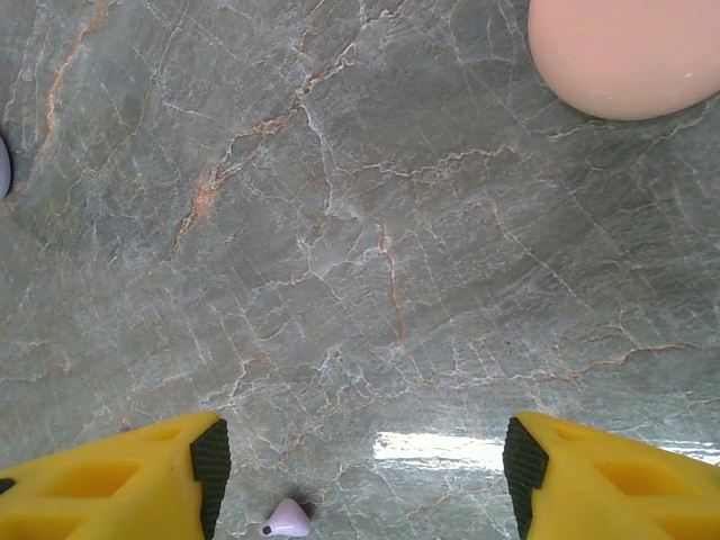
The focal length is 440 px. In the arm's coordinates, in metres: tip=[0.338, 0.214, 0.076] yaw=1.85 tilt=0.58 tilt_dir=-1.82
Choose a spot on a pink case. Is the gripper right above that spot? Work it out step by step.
Pink case: at (630, 51)
Spot straight below the gripper: (454, 346)
Offset right in the picture ≈ 0.043 m
Offset up in the picture ≈ 0.079 m
Picture right, in the arm's axes = (cos(yaw), sin(yaw)) = (cos(1.85), sin(1.85)) = (-0.276, 0.961)
Picture up, in the arm's axes = (-sin(yaw), cos(yaw)) = (-0.961, -0.276)
Move = offset right × picture right + offset up × picture up = 0.043 × (-0.276, 0.961) + 0.079 × (-0.961, -0.276) = (-0.088, 0.020) m
New position = tip + move = (0.338, 0.214) + (-0.088, 0.020) = (0.250, 0.234) m
Distance to move = √((-0.088)² + 0.020²) = 0.090 m
Lined up (within 0.02 m)? 0.090 ≥ 0.02, so no
